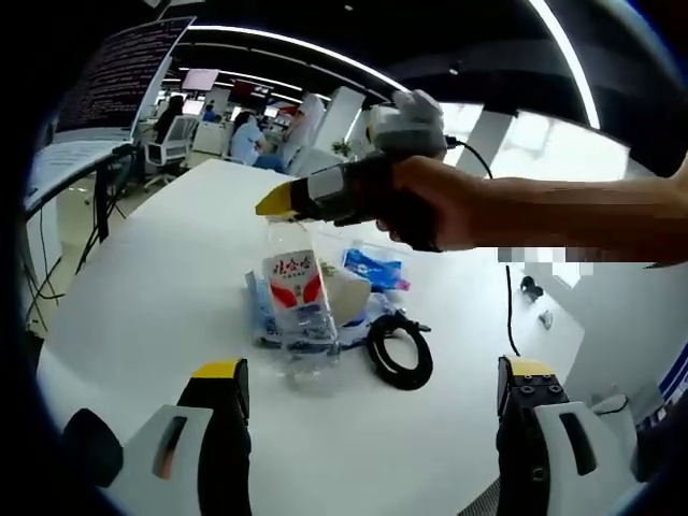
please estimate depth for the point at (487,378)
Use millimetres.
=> Its depth is about 309 mm.
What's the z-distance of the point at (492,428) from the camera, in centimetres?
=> Estimated at 21.6 cm.
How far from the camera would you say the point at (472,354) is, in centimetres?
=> It's about 35.8 cm away.
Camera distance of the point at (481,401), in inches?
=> It's roughly 10.2 in from the lens.
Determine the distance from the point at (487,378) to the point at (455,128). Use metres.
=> Roughly 4.092 m in a straight line.
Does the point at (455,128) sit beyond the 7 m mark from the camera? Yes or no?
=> No
